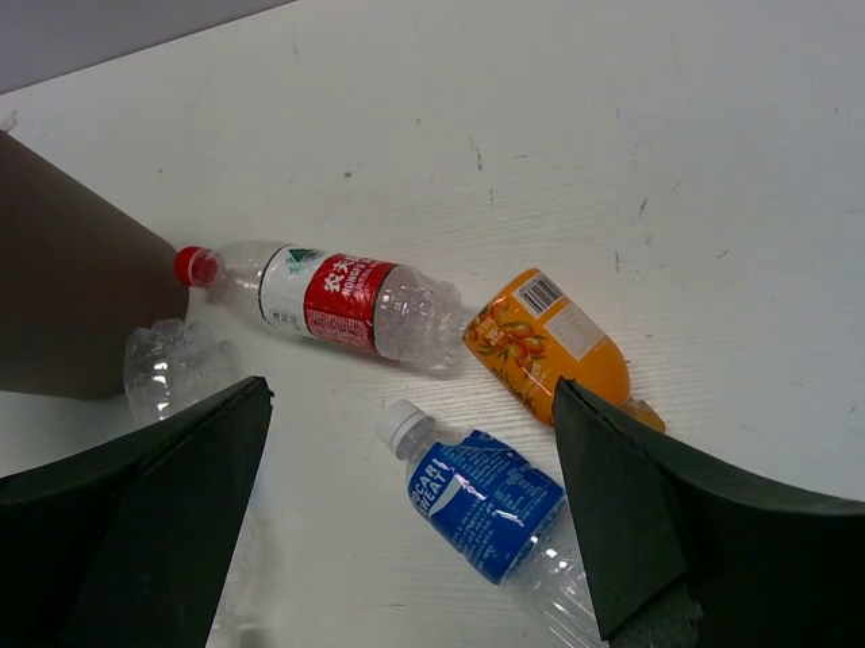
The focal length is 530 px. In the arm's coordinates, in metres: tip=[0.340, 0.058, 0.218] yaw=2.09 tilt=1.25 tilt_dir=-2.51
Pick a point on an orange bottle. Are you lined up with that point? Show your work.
Orange bottle: at (530, 336)
Where the gripper would land if lowered straight down: (509, 455)
Offset right in the image ≈ 0.018 m
Offset up in the image ≈ 0.058 m
Image right, in the arm's axes = (cos(yaw), sin(yaw)) = (cos(2.09), sin(2.09)) = (-0.496, 0.868)
Image up, in the arm's axes = (-sin(yaw), cos(yaw)) = (-0.868, -0.496)
Move = offset right · image right + offset up · image up = 0.018 · (-0.496, 0.868) + 0.058 · (-0.868, -0.496) = (-0.059, -0.013) m
New position = tip + move = (0.340, 0.058) + (-0.059, -0.013) = (0.281, 0.045) m
Distance to move = √((-0.059)² + (-0.013)²) = 0.060 m
Lined up (within 0.02 m)? 0.060 ≥ 0.02, so no
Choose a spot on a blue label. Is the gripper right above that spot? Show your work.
Blue label: at (476, 489)
Where the gripper would land if lowered straight down: (509, 455)
Offset right in the image ≈ -0.015 m
Offset up in the image ≈ -0.019 m
Image right, in the arm's axes = (cos(yaw), sin(yaw)) = (cos(2.09), sin(2.09)) = (-0.496, 0.868)
Image up, in the arm's axes = (-sin(yaw), cos(yaw)) = (-0.868, -0.496)
Move = offset right · image right + offset up · image up = -0.015 · (-0.496, 0.868) + (-0.019) · (-0.868, -0.496) = (0.024, -0.004) m
New position = tip + move = (0.340, 0.058) + (0.024, -0.004) = (0.364, 0.054) m
Distance to move = √(0.024² + (-0.004)²) = 0.024 m
Lined up (within 0.02 m)? 0.024 ≥ 0.02, so no
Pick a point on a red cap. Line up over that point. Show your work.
Red cap: at (196, 263)
Where the gripper would land if lowered straight down: (509, 455)
Offset right in the image ≈ -0.235 m
Offset up in the image ≈ 0.149 m
Image right, in the arm's axes = (cos(yaw), sin(yaw)) = (cos(2.09), sin(2.09)) = (-0.496, 0.868)
Image up, in the arm's axes = (-sin(yaw), cos(yaw)) = (-0.868, -0.496)
Move = offset right · image right + offset up · image up = -0.235 · (-0.496, 0.868) + 0.149 · (-0.868, -0.496) = (-0.013, -0.278) m
New position = tip + move = (0.340, 0.058) + (-0.013, -0.278) = (0.327, -0.220) m
Distance to move = √((-0.013)² + (-0.278)²) = 0.278 m
Lined up already (within 0.02 m)? 0.278 ≥ 0.02, so no
